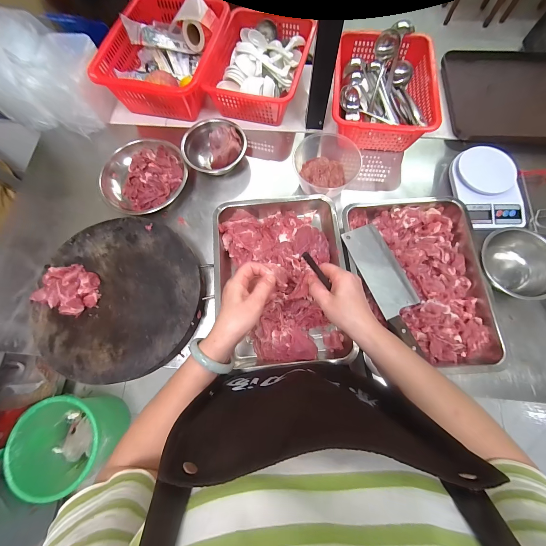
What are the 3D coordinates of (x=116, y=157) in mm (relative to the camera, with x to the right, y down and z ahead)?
(-364, -268, 593)

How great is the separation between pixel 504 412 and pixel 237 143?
65.00 inches

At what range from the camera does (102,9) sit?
97.9 cm

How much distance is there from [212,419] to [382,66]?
0.826 metres

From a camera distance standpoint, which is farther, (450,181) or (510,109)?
(510,109)

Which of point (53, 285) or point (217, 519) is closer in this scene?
point (217, 519)

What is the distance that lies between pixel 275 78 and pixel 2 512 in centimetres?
156.6

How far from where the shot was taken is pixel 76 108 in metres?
0.590

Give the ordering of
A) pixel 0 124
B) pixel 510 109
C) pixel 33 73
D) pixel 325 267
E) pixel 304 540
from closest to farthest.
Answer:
pixel 304 540 → pixel 325 267 → pixel 33 73 → pixel 510 109 → pixel 0 124

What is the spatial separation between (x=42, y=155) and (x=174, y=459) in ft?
2.740

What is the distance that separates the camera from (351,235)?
51.8 cm

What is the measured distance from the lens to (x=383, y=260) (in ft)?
1.655

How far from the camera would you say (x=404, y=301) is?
1.555 feet

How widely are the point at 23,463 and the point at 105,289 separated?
38.02 inches

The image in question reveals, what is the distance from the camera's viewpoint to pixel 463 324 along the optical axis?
0.470 m

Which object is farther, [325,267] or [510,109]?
[510,109]

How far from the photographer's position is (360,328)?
31.3cm

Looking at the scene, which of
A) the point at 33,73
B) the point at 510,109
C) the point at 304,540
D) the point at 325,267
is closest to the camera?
the point at 304,540

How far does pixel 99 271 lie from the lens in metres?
0.524

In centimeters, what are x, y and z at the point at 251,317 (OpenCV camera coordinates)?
(-2.8, 5.8, 33.1)

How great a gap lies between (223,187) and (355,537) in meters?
0.642

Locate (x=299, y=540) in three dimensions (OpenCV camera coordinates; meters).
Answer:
(0.016, 0.164, 0.156)

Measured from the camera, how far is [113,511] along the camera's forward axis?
0.228 metres
